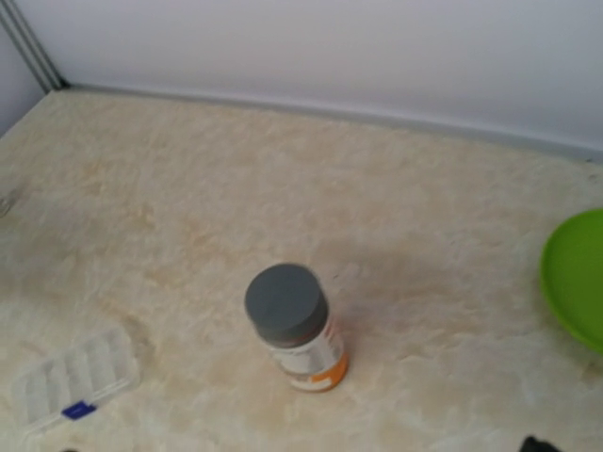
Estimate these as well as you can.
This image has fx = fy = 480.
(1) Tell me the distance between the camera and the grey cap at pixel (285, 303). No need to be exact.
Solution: About 30 cm.
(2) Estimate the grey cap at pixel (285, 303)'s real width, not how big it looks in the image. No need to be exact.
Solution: About 5 cm.
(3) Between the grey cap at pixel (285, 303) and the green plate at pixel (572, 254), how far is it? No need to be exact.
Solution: About 26 cm.
